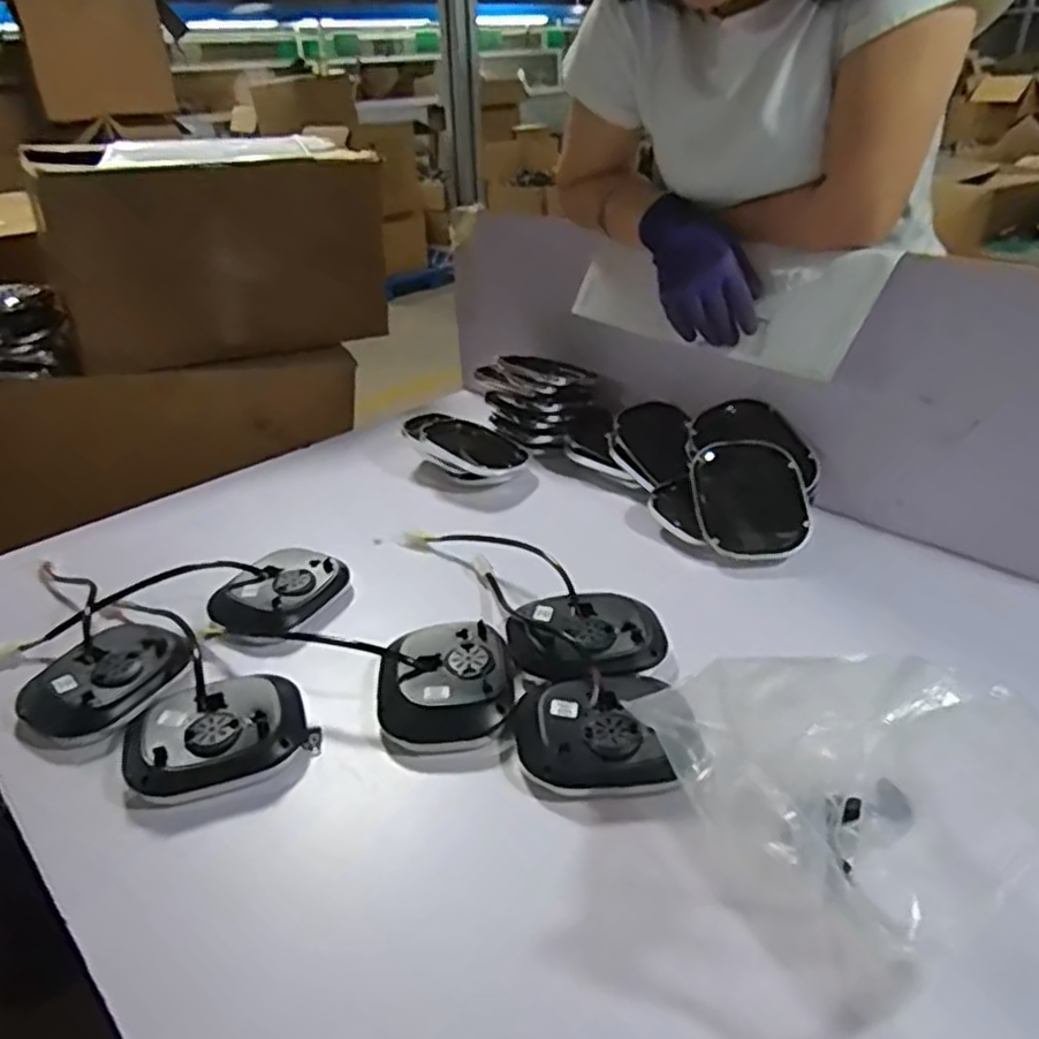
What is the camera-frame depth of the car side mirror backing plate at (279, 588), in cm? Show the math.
Opposite edges: (225, 630), (329, 555)
Real span parallel to the image plane: about 13.4 cm
Span in pixels = sqrt((329 - 225)^2 + (630 - 555)^2) = 128 px
Focal length: about 780 px
Depth = focal length * real span / span in pixels = 780 * 13.4 / 128 = 81.7 cm
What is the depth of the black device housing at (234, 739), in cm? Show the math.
Opposite edges: (121, 770), (305, 708)
Real span parallel to the image plane: about 15.8 cm
Span in pixels = sqrt((305 - 121)^2 + (770 - 708)^2) = 194 px
Depth = focal length * real span / span in pixels = 780 * 15.8 / 194 = 63.5 cm
